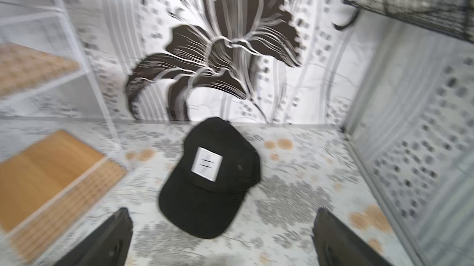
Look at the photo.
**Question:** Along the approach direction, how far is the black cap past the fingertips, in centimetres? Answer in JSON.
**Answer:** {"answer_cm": 21.1}

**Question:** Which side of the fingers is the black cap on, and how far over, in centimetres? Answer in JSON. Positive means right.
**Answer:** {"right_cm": -2.3}

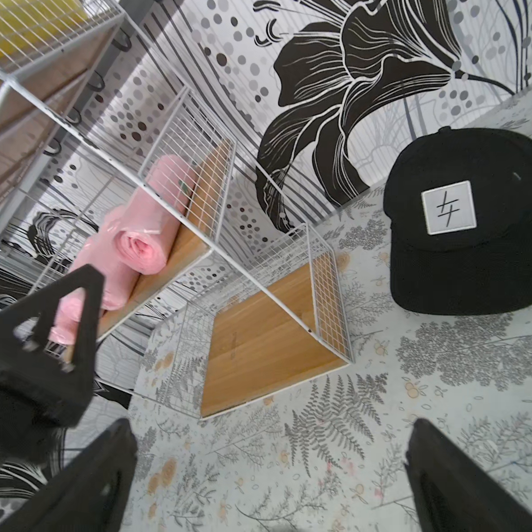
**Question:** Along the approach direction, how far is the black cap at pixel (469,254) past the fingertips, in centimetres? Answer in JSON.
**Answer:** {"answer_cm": 24.7}

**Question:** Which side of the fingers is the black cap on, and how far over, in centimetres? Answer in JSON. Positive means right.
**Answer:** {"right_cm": 22.1}

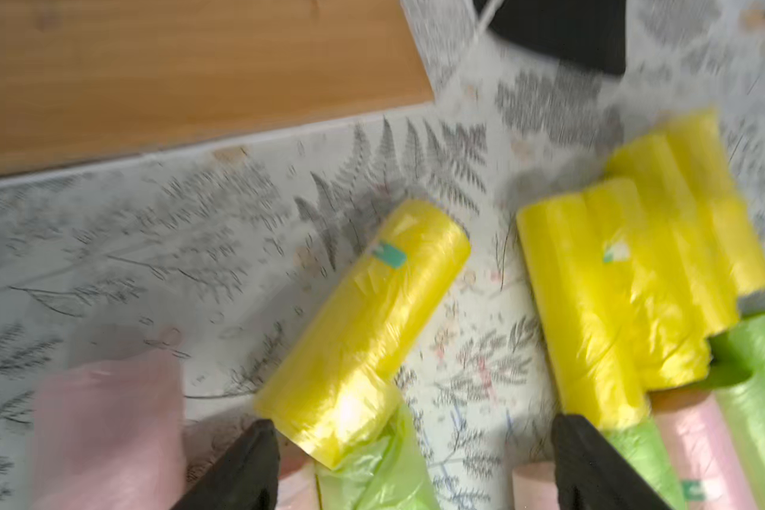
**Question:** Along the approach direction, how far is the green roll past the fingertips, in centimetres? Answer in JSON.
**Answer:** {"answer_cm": 4.0}

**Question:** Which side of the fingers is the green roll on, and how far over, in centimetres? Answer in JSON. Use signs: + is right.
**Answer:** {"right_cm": -1.5}

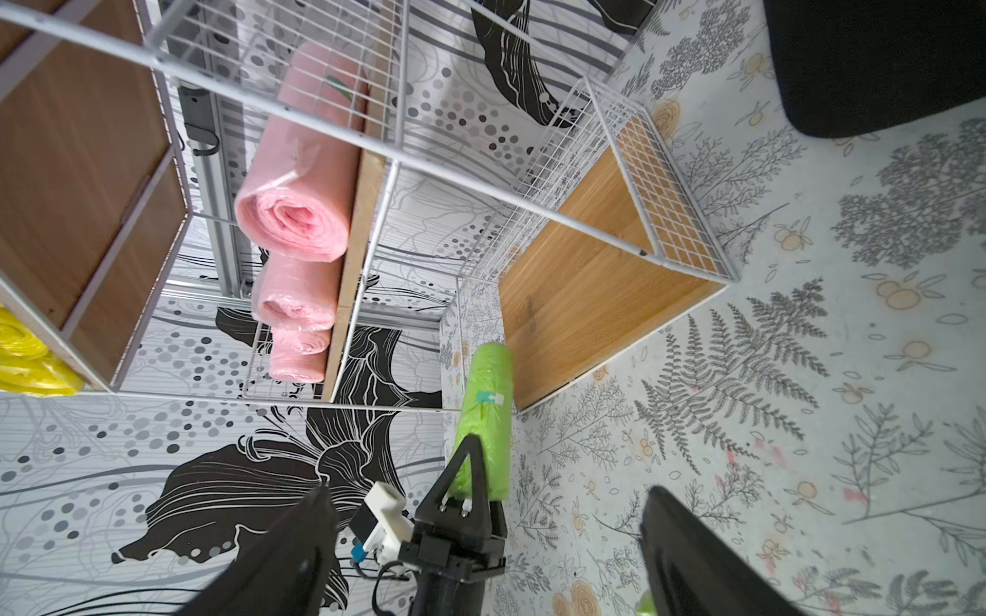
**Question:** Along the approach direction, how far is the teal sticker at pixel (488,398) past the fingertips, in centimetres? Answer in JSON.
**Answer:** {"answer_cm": 22.3}

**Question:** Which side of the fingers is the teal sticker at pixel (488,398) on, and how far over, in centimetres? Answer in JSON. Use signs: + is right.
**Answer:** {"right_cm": -0.2}

